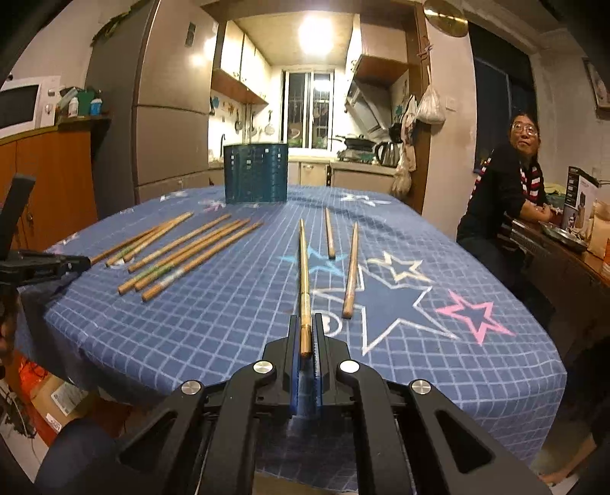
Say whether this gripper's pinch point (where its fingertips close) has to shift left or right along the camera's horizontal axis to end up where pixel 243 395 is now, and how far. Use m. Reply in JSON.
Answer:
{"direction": "left", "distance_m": 0.019}

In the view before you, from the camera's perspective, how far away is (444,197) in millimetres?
1240

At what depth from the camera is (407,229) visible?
0.37m

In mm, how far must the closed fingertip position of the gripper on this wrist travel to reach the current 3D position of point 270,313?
42

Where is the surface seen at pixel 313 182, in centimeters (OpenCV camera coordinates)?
(10.9, -99.2, 292.4)

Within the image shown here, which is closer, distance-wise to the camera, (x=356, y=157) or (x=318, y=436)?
(x=318, y=436)

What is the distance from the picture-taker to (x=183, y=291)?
7.12 inches

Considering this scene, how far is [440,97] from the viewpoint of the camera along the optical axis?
3.190 ft

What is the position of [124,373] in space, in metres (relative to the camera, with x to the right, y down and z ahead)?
(-0.109, 0.069, 0.098)

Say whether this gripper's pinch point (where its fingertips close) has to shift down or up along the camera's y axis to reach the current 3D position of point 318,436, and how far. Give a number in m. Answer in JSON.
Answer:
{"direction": "down", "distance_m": 0.046}

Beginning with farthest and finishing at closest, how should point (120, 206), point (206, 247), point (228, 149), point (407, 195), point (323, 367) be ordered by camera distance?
point (407, 195), point (120, 206), point (228, 149), point (206, 247), point (323, 367)

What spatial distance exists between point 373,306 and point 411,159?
139.1cm

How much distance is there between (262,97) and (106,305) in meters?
3.25

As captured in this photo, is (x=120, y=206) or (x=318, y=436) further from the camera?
(x=120, y=206)

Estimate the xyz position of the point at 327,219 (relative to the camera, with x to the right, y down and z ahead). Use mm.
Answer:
(37, -66, 378)

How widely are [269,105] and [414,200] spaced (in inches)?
107.61

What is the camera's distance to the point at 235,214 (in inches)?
16.34

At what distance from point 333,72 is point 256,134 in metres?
1.52

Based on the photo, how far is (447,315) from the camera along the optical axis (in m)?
0.16

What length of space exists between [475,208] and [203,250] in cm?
111.9

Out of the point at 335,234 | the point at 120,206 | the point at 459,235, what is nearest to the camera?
the point at 335,234

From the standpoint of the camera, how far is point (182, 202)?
1.754 feet

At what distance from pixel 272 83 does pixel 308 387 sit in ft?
12.36

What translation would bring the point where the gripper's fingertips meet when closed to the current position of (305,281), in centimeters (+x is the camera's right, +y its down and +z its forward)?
(0.0, -1.8, 6.2)

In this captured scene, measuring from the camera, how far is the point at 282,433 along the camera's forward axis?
8.8 centimetres

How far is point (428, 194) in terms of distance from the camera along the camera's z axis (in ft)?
4.08

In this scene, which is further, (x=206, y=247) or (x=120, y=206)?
(x=120, y=206)
